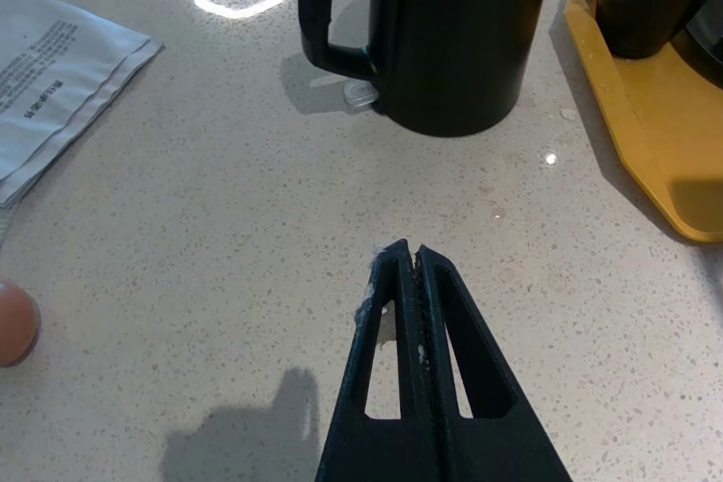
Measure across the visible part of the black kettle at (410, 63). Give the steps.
Real span ≈ 16.4 cm
Edge pixels: (312, 63), (525, 63)
Span in the image = 525 - 312 = 213 px
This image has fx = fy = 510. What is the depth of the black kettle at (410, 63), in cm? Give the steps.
Depth = focal length · real span / span in the image = 510 · 16.4 / 213 = 39.3 cm
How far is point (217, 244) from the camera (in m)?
0.402
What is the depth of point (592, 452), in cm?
33.5
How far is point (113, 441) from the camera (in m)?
0.342
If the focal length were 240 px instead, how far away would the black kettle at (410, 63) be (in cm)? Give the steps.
Depth = focal length · real span / span in the image = 240 · 16.4 / 213 = 18.5 cm
